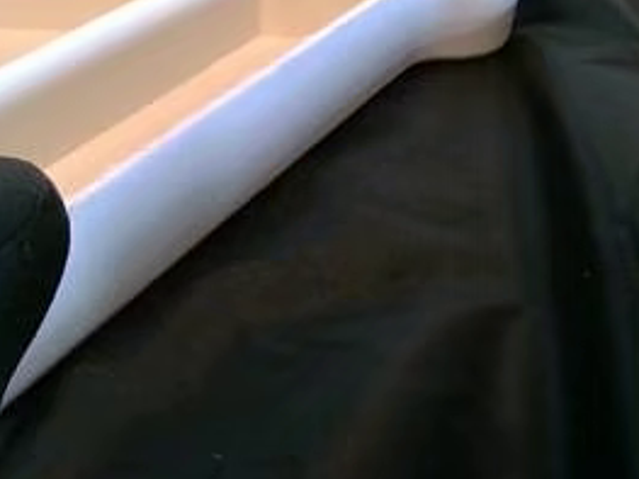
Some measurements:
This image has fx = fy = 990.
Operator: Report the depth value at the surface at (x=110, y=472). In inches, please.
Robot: 6.6
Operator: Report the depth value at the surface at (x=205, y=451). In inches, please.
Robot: 6.8
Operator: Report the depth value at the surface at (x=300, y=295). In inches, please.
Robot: 8.3
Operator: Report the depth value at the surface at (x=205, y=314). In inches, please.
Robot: 8.0
